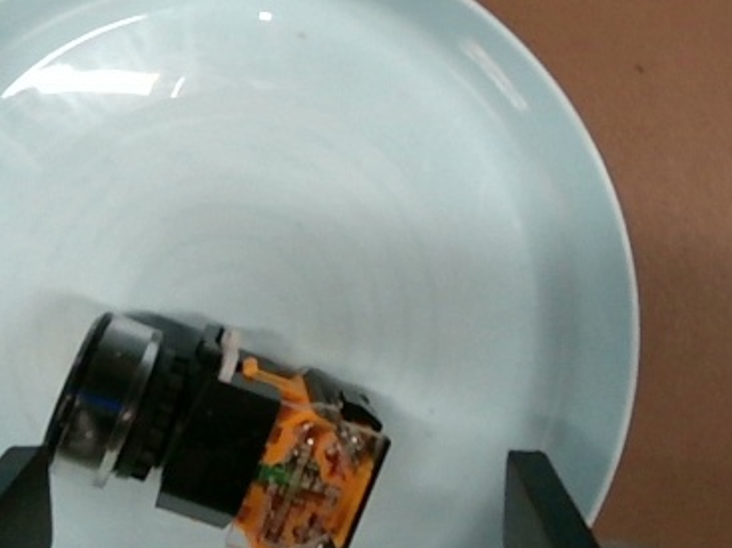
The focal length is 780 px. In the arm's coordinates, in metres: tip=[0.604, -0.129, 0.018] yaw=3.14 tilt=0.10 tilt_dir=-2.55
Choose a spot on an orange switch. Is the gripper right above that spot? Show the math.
Orange switch: pixel (230, 447)
Going straight down, the gripper lands at: (276, 491)
Gap right in the image ≈ -0.009 m
Gap up in the image ≈ 0.013 m
Image right, in the arm's axes = (cos(yaw), sin(yaw)) = (cos(3.14), sin(3.14)) = (-1.000, 0.002)
Image up, in the arm's axes = (-sin(yaw), cos(yaw)) = (-0.002, -1.000)
Move = gap right × image right + gap up × image up = -0.009 × (-1.000, 0.002) + 0.013 × (-0.002, -1.000) = (0.009, -0.013) m
New position = tip + move = (0.604, -0.129) + (0.009, -0.013) = (0.613, -0.142) m
Distance to move = √(0.009² + (-0.013)²) = 0.016 m
Lined up (within 0.02 m)? 0.016 < 0.02, so yes
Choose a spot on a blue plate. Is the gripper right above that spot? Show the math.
Blue plate: pixel (242, 154)
Going straight down, the gripper lands at: (276, 491)
Gap right in the image ≈ -0.006 m
Gap up in the image ≈ 0.073 m
Image right, in the arm's axes = (cos(yaw), sin(yaw)) = (cos(3.14), sin(3.14)) = (-1.000, 0.002)
Image up, in the arm's axes = (-sin(yaw), cos(yaw)) = (-0.002, -1.000)
Move = gap right × image right + gap up × image up = -0.006 × (-1.000, 0.002) + 0.073 × (-0.002, -1.000) = (0.006, -0.073) m
New position = tip + move = (0.604, -0.129) + (0.006, -0.073) = (0.610, -0.202) m
Distance to move = √(0.006² + (-0.073)²) = 0.073 m
Lined up (within 0.02 m)? 0.073 ≥ 0.02, so no
